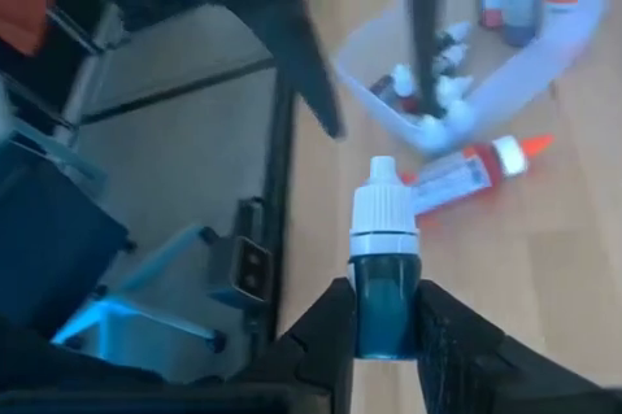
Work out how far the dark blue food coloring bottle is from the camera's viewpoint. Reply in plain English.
I'd say 10.1 cm.
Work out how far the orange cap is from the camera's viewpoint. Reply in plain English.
I'd say 29.7 cm.
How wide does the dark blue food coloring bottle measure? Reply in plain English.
Just about 1.8 cm.
